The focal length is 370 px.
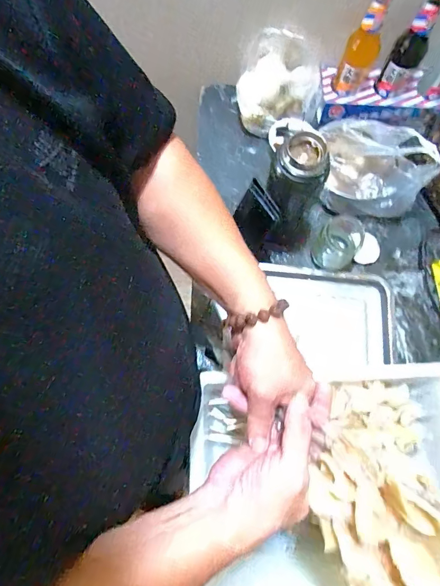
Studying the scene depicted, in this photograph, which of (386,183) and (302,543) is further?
(386,183)

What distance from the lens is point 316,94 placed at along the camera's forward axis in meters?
0.755

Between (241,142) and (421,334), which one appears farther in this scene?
(241,142)

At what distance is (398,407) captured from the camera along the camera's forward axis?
0.584 m

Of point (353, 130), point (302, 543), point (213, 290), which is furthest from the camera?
point (353, 130)

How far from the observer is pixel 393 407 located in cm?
58.3

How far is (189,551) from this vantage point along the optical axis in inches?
12.95

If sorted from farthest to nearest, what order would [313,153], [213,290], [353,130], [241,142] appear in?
1. [241,142]
2. [353,130]
3. [313,153]
4. [213,290]

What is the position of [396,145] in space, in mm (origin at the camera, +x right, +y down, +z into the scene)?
(303, -255, 595)

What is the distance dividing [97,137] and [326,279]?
0.512 metres

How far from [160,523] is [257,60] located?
813 mm

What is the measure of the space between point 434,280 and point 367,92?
1.391 feet

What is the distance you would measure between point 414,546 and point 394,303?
487mm

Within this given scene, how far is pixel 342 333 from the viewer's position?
65.2 centimetres

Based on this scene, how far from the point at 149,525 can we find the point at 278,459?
12.1 centimetres

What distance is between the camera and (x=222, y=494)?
0.348 meters

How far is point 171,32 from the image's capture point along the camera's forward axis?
79.1 cm

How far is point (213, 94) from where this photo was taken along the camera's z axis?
0.845 m

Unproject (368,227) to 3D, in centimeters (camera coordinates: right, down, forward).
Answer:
(30.6, -13.7, 73.4)

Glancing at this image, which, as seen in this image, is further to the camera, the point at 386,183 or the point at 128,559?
the point at 386,183

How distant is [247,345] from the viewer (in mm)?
374

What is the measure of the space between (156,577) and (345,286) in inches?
20.77

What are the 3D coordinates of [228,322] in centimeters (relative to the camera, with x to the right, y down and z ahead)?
(1.0, 2.8, 39.6)
